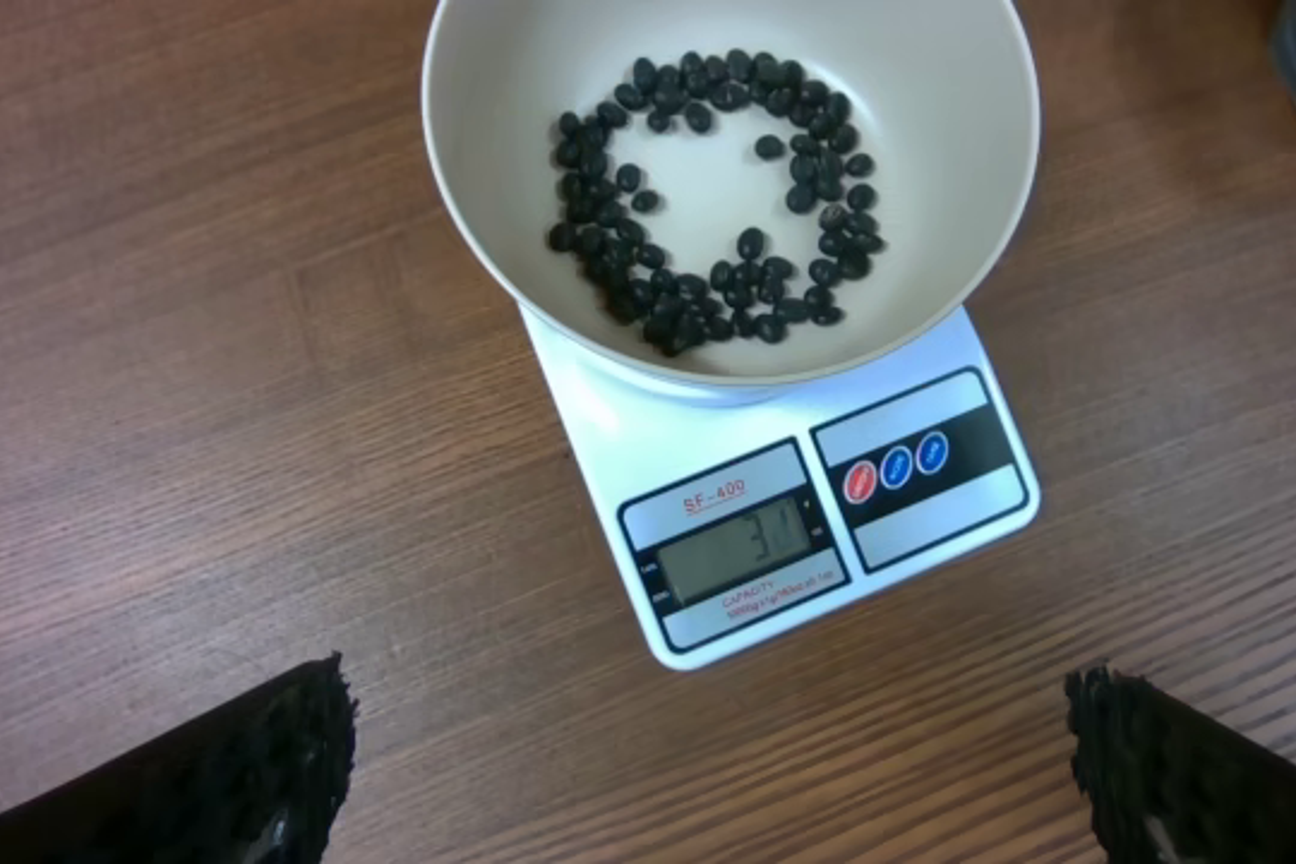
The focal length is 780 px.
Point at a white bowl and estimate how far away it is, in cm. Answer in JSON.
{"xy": [529, 58], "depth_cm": 24.3}
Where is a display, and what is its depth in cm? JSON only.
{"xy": [759, 541], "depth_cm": 27.1}
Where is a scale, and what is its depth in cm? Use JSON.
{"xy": [786, 495], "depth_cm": 27.3}
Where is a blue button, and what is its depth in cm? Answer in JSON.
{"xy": [934, 445], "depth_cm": 28.1}
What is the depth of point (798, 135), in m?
0.276
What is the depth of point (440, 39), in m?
0.205
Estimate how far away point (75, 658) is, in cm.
26.8
